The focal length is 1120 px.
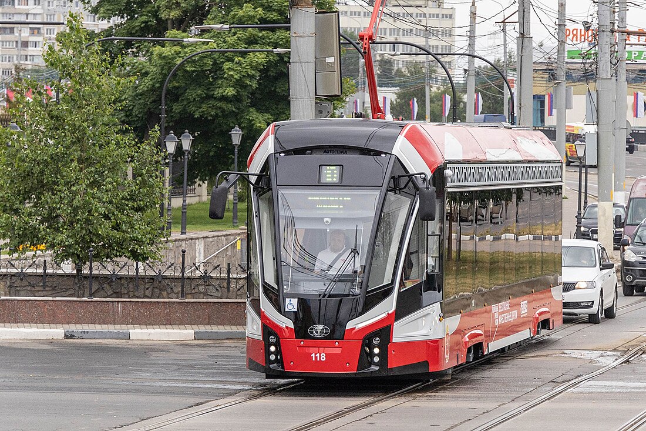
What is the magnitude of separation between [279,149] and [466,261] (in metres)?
2.70

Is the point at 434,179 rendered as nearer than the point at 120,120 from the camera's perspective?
Yes

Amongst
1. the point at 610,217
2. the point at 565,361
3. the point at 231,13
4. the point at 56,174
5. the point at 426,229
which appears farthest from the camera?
the point at 231,13

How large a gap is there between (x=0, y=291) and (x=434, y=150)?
11.3 meters

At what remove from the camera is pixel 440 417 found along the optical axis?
1063 centimetres

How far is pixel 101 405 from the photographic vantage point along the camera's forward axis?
11.5 metres

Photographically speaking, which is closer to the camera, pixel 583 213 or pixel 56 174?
pixel 56 174

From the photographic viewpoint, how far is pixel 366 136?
40.5 feet

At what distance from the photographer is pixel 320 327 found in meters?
11.6

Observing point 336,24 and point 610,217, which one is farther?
point 610,217

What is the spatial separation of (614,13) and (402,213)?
129 ft

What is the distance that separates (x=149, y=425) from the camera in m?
10.1

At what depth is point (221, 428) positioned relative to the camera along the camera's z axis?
392 inches

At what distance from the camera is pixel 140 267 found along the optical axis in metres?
25.3

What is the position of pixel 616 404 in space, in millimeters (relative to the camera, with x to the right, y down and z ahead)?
(3009, 1933, 11516)

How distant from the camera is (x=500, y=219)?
14.8 meters

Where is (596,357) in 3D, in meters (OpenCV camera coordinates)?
(3.92, 2.04, 16.11)

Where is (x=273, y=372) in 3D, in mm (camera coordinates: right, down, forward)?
(-522, 1670, 11961)

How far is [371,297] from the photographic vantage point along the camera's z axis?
462 inches

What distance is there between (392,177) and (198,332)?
24.8 feet

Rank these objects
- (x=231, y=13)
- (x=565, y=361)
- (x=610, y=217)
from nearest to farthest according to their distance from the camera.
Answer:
1. (x=565, y=361)
2. (x=610, y=217)
3. (x=231, y=13)

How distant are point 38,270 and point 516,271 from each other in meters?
10.5

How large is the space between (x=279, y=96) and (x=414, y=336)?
3454 cm
